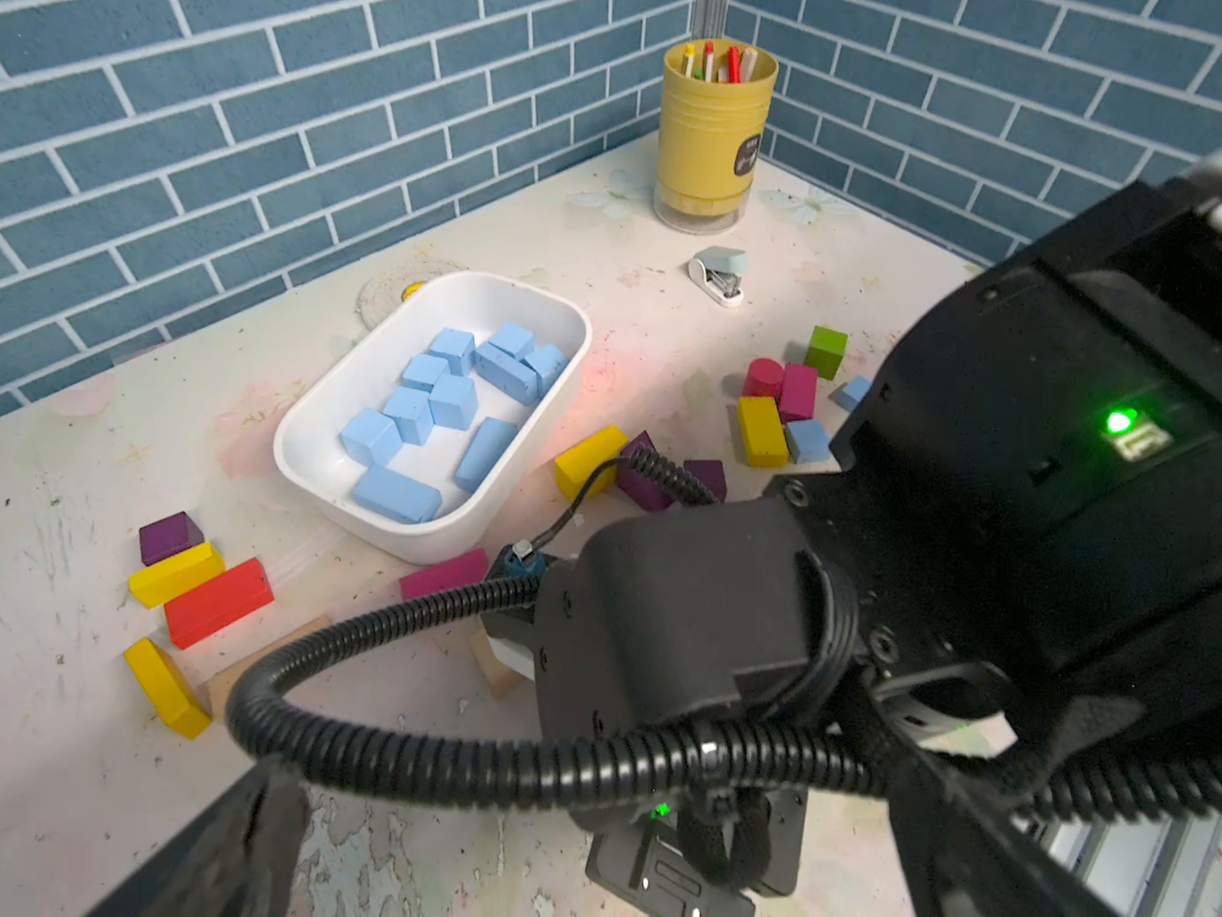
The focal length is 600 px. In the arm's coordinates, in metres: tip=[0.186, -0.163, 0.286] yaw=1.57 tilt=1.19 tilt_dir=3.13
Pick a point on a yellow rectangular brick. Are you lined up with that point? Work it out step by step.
Yellow rectangular brick: at (191, 568)
Where the gripper would land, going straight down: (591, 779)
Offset right in the picture ≈ -0.260 m
Offset up in the picture ≈ 0.173 m
Picture right, in the arm's axes = (cos(yaw), sin(yaw)) = (cos(1.57), sin(1.57)) = (0.001, 1.000)
Picture up, in the arm's axes = (-sin(yaw), cos(yaw)) = (-1.000, 0.001)
Move = offset right * picture right + offset up * picture up = -0.260 * (0.001, 1.000) + 0.173 * (-1.000, 0.001) = (-0.173, -0.260) m
Target = tip + move = (0.186, -0.163) + (-0.173, -0.260) = (0.013, -0.423) m
Distance to move = sqrt((-0.173)^2 + (-0.260)^2) = 0.312 m
Lined up (within 0.02 m)? 0.312 >= 0.02, so no
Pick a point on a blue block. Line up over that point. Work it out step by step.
Blue block: at (389, 494)
Where the gripper would land, going straight down: (591, 779)
Offset right in the picture ≈ -0.143 m
Offset up in the picture ≈ 0.232 m
Picture right, in the arm's axes = (cos(yaw), sin(yaw)) = (cos(1.57), sin(1.57)) = (0.001, 1.000)
Picture up, in the arm's axes = (-sin(yaw), cos(yaw)) = (-1.000, 0.001)
Move = offset right * picture right + offset up * picture up = -0.143 * (0.001, 1.000) + 0.232 * (-1.000, 0.001) = (-0.232, -0.143) m
Target = tip + move = (0.186, -0.163) + (-0.232, -0.143) = (-0.046, -0.306) m
Distance to move = sqrt((-0.232)^2 + (-0.143)^2) = 0.273 m
Lined up before moving (within 0.02 m)? 0.273 >= 0.02, so no
